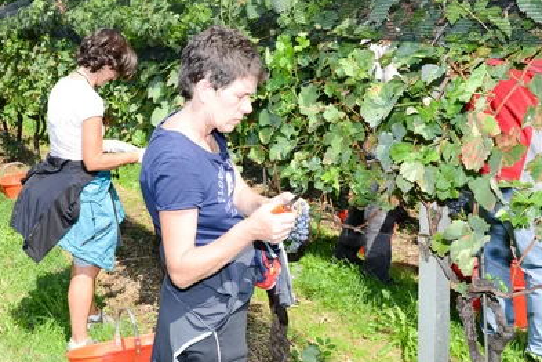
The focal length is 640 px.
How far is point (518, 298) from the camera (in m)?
3.420
